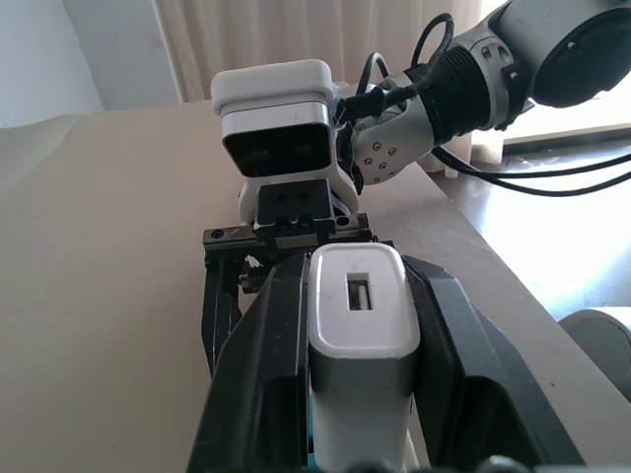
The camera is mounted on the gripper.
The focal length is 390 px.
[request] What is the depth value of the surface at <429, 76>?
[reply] 8.7 inches
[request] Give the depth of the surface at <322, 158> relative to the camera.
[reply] 6.6 inches
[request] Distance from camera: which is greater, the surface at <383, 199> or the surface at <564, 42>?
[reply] the surface at <383, 199>
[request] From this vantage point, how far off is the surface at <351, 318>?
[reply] 3.2 inches
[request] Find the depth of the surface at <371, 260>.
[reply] 3.8 inches
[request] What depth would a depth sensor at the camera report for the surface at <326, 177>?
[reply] 7.2 inches
